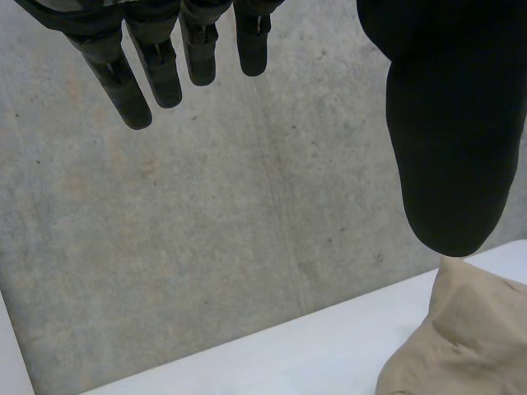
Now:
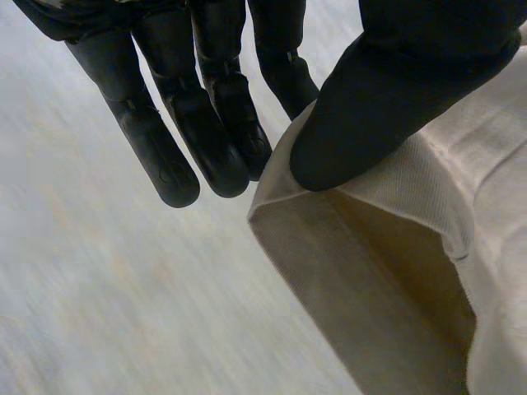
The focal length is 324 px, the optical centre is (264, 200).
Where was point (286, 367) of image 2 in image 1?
[218, 257]
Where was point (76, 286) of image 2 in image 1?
[76, 153]
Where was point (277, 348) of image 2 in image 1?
[215, 243]
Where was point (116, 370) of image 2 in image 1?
[95, 223]
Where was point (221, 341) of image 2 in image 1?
[177, 227]
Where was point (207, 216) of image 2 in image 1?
[194, 134]
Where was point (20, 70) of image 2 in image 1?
out of view
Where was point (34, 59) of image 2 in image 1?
out of view
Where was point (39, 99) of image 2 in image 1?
out of view
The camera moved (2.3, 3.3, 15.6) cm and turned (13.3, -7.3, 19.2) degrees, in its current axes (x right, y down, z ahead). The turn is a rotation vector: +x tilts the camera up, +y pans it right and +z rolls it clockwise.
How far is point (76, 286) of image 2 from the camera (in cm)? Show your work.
In image 1: (76, 153)
Lens distortion: small
Corrected for the turn = (76, 153) rotated by (-13.3, 7.3, -19.2) degrees = (132, 283)
Shift in x = 132 − 76 = 56 px
Pixels from centre = 132 − 264 = -132 px
Depth = (focal length × move right − pixels from centre × move ahead) ÷ shift = (324 × 2.3 − (-132) × 15.6) ÷ 56 = (745.2 − (-2059.2)) ÷ 56 = 2804.4 ÷ 56 = 50.1 cm
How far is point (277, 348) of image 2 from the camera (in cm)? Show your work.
In image 1: (215, 243)
Lens distortion: small
Corrected for the turn = (215, 243) rotated by (-13.3, 7.3, -19.2) degrees = (285, 329)
Shift in y = 329 − 348 = -19 px
Pixels from centre = 329 − 200 = 129 px
Depth = (focal length × move down − pixels from centre × move ahead) ÷ shift = (324 × 3.3 − 129 × 15.6) ÷ (-19) = (1069.2 − 2012.4) ÷ (-19) = -943.2 ÷ (-19) = 49.6 cm
